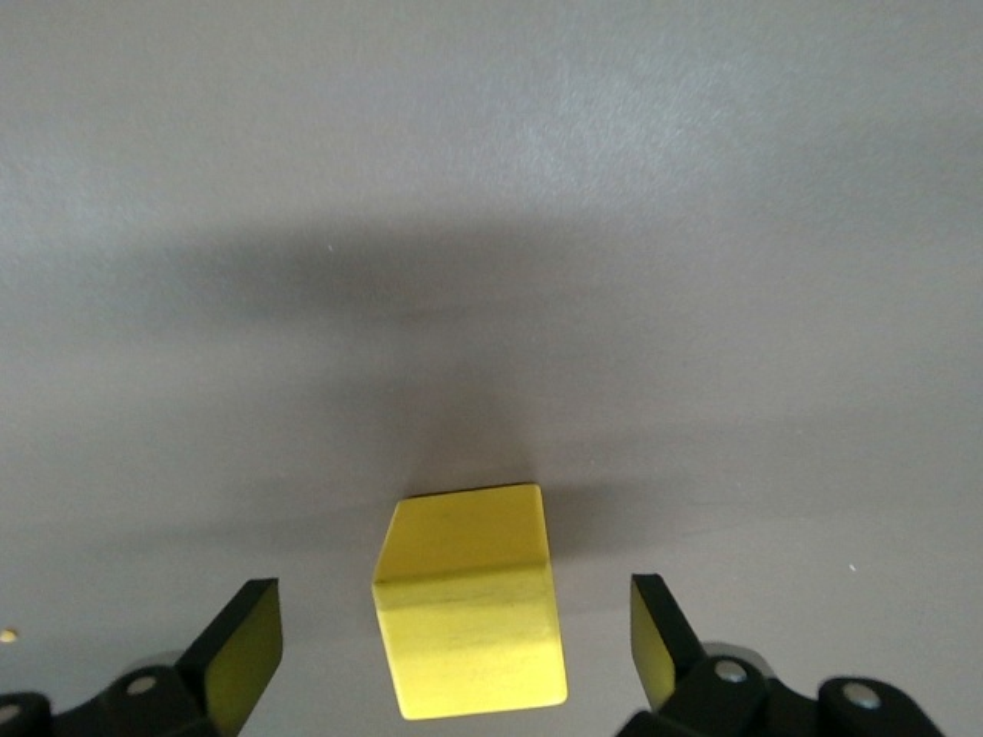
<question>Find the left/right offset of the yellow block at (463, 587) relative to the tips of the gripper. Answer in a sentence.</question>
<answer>To line the gripper up with the yellow block at (463, 587), it needs to move 2 mm right.</answer>
